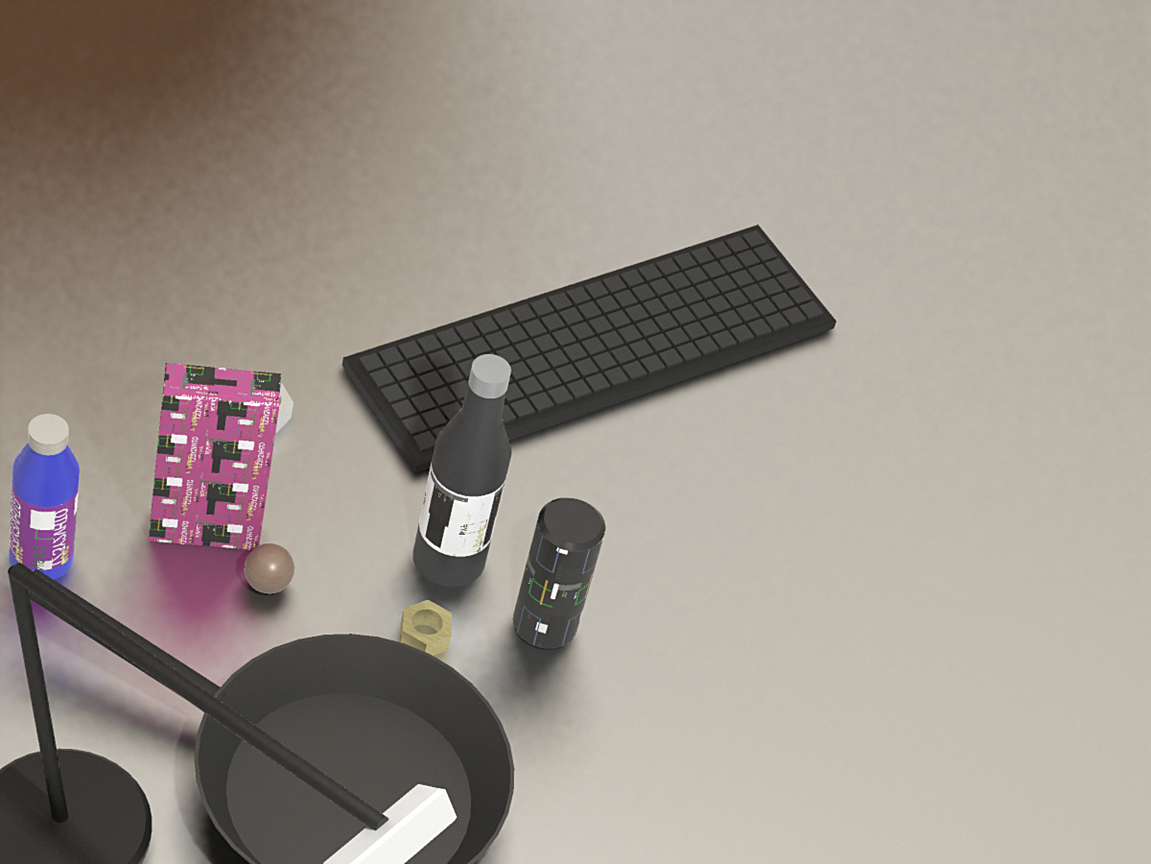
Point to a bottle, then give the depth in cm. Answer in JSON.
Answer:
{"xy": [466, 481], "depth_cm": 225.5}

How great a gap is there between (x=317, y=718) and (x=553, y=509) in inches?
9.56

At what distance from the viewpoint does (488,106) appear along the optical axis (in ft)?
8.979

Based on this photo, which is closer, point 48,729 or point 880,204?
point 48,729

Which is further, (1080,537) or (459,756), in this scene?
(1080,537)

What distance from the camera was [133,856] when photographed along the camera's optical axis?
2.119 meters

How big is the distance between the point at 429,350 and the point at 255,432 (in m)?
0.296

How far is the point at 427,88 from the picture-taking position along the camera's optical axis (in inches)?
107.79

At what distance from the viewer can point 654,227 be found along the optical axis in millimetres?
2668

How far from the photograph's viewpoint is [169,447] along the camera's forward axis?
2246mm

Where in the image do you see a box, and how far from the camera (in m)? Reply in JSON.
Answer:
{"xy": [214, 455], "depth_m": 2.254}

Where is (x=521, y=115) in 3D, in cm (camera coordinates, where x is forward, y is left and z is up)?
(273.6, 5.1, 29.7)

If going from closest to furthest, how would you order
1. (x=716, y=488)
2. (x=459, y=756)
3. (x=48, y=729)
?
(x=48, y=729), (x=459, y=756), (x=716, y=488)

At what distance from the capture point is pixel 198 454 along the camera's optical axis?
2253 mm

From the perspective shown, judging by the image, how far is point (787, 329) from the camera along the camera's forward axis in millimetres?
2592

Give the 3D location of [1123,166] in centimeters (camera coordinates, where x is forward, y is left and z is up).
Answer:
(283.7, -53.4, 25.8)

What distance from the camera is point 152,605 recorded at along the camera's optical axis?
2.291 metres

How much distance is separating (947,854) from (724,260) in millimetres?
625

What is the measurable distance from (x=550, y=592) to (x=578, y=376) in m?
0.292
